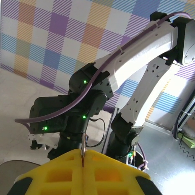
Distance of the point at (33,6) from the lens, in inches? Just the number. 29.7
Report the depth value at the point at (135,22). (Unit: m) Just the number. 0.700
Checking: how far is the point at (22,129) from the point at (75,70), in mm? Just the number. 421
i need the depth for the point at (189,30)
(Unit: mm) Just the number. 347
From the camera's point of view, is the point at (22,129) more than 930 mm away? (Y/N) N
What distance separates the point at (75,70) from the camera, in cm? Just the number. 83.9
